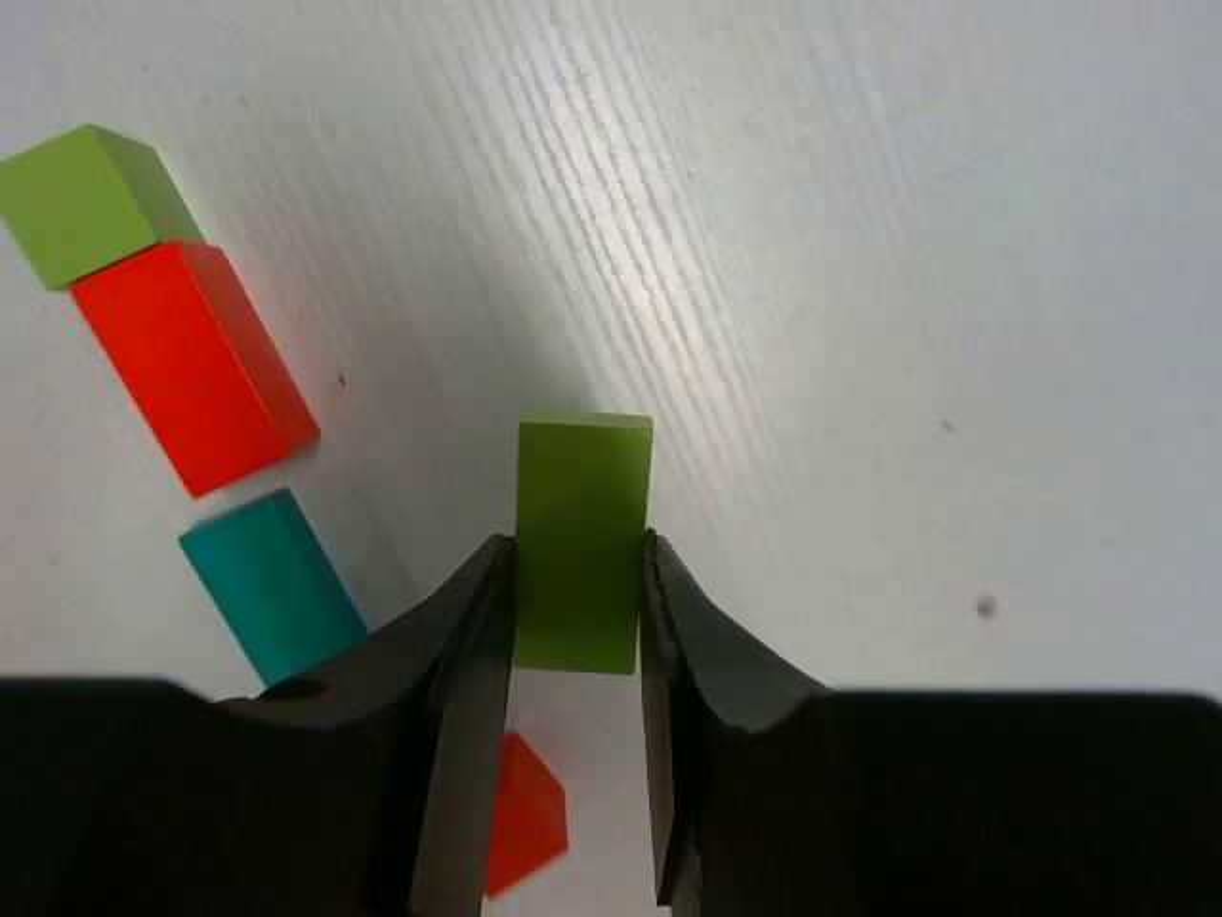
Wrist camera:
For the red block located at <172, 316> versus the teal block located at <256, 554>, the deeper object is the teal block.
In real life, the red block located at <172, 316> is about 4.9 centimetres long.
The distance between the lens and the green wooden cube located at <583, 463> is 13.9 centimetres.
In reality, the red block located at <172, 316> is 3.2 centimetres wide.
The green wooden cube located at <583, 463> has a width of 2.4 centimetres.
Taking its longest dimension, the green wooden cube located at <583, 463> measures about 5.0 centimetres.
